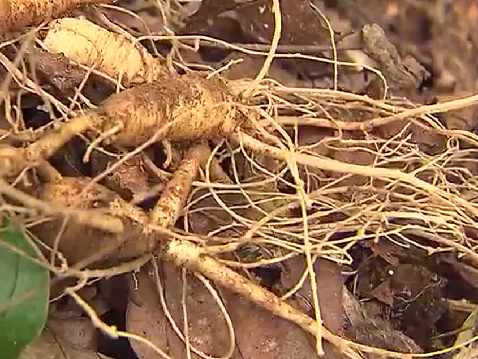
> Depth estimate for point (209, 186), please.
27.0cm
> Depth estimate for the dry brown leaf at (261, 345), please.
26.7cm
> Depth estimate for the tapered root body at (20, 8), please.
26.4cm
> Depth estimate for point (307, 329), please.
26.3cm
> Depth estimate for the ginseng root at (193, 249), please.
26.0cm
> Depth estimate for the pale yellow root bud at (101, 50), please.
28.1cm
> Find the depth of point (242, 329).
26.8cm
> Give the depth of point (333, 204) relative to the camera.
27.9cm
